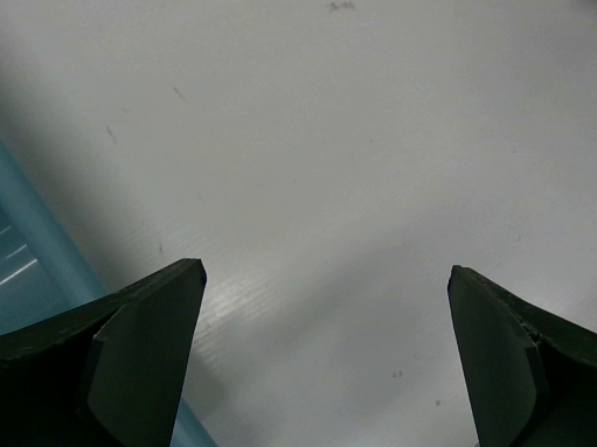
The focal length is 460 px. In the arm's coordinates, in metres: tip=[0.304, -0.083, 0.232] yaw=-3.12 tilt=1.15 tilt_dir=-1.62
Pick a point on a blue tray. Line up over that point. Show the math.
Blue tray: at (26, 212)
Where the gripper would land: (285, 314)
Offset right in the picture ≈ -0.155 m
Offset up in the picture ≈ 0.047 m
Picture right, in the arm's axes = (cos(yaw), sin(yaw)) = (cos(-3.12), sin(-3.12)) = (-1.000, -0.022)
Picture up, in the arm's axes = (-sin(yaw), cos(yaw)) = (0.022, -1.000)
Move = offset right × picture right + offset up × picture up = -0.155 × (-1.000, -0.022) + 0.047 × (0.022, -1.000) = (0.156, -0.044) m
Target = tip + move = (0.304, -0.083) + (0.156, -0.044) = (0.460, -0.127) m
Distance to move = √(0.156² + (-0.044)²) = 0.162 m
Lined up already (within 0.02 m)? 0.162 ≥ 0.02, so no
